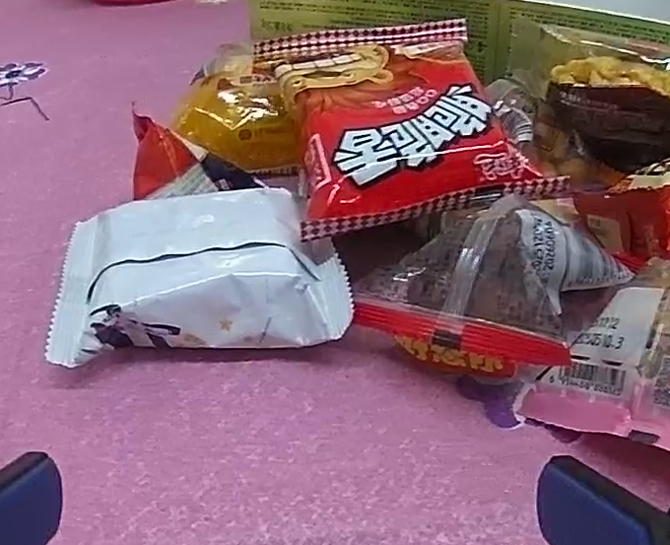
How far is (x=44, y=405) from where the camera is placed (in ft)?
0.720

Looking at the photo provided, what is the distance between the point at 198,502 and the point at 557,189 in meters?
0.155

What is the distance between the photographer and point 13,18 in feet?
1.904

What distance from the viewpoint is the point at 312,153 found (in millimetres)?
248

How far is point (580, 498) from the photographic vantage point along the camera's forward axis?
0.377ft

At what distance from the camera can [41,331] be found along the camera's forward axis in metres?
0.247

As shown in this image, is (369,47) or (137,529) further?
(369,47)

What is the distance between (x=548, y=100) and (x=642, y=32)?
0.079 meters

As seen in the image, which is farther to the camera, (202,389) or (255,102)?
(255,102)

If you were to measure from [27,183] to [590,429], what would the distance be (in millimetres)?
274

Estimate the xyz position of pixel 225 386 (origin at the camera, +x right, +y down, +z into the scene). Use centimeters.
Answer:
(-3.4, 3.6, 22.7)

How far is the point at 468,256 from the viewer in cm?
21.0

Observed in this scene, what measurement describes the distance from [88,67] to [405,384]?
0.342m

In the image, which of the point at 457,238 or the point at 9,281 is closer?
the point at 457,238

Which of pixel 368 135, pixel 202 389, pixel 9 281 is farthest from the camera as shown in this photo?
pixel 9 281

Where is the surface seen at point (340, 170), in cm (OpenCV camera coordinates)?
(0.2, -3.4, 24.1)

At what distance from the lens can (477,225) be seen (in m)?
0.214

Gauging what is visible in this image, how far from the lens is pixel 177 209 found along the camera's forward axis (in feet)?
0.819

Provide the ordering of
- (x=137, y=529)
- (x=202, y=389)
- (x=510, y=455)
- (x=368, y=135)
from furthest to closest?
(x=368, y=135), (x=202, y=389), (x=510, y=455), (x=137, y=529)

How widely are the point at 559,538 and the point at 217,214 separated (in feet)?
0.531

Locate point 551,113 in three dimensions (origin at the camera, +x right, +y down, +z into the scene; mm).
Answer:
(93, -68, 300)

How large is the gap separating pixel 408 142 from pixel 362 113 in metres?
0.022

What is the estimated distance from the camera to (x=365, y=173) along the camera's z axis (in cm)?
24.0
